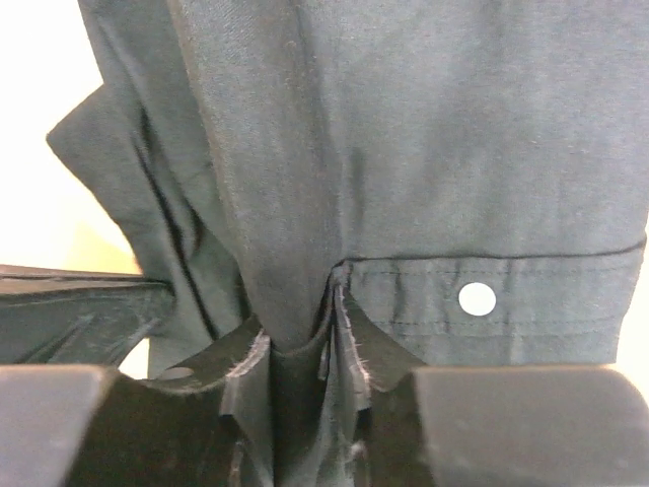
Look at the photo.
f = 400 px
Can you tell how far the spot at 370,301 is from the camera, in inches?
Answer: I'd estimate 6.2 in.
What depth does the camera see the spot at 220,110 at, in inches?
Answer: It's 3.4 in away.
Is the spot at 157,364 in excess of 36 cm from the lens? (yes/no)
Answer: no
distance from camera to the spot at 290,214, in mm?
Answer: Close to 100 mm.
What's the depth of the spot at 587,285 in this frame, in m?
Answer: It's roughly 0.153 m from the lens.
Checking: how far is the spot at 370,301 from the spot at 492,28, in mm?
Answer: They're about 102 mm apart.
